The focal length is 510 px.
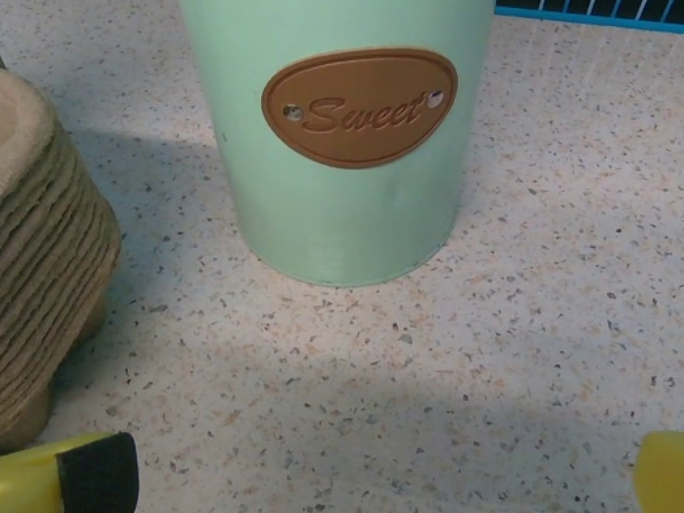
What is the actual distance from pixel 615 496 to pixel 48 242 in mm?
187

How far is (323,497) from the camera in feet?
0.537

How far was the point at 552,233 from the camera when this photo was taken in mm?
233

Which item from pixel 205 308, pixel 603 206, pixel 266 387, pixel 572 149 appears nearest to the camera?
pixel 266 387

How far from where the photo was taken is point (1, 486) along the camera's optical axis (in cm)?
7.3

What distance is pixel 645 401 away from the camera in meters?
0.179

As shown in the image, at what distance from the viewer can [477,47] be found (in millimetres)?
155

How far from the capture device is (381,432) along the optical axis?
176 millimetres

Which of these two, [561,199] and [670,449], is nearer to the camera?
[670,449]

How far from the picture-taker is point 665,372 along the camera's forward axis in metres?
0.186

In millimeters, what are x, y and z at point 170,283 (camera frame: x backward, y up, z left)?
(-221, -12, 73)

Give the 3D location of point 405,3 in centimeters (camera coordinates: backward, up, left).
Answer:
(-12.9, 6.4, -1.6)

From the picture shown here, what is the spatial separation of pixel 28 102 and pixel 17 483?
0.110 m

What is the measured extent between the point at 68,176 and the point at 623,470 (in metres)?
0.196

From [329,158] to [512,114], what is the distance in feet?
0.563

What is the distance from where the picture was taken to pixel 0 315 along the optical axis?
127 millimetres

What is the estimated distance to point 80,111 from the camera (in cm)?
30.1

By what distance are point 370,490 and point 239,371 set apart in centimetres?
6.5

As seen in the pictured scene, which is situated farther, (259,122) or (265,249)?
(265,249)

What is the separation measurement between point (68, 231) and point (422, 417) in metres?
0.127

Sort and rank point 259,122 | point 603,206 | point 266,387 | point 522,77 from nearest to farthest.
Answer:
point 259,122 < point 266,387 < point 603,206 < point 522,77

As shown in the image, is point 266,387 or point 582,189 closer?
point 266,387

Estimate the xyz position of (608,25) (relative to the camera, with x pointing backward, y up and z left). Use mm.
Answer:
(-378, 176, -203)
